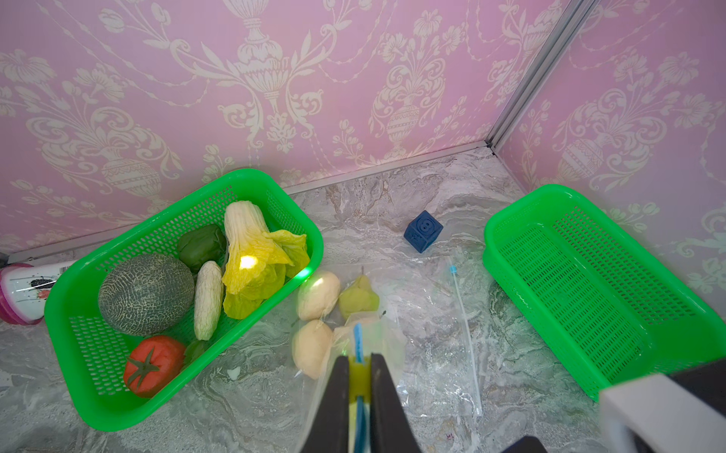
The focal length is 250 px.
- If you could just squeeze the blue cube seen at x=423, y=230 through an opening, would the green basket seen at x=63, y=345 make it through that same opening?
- no
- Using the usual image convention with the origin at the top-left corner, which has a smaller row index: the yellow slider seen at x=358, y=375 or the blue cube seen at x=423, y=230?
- the blue cube
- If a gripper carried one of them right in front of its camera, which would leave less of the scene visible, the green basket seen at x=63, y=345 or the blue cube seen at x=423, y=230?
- the green basket
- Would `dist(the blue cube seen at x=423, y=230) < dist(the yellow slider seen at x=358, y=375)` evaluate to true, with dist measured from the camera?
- no
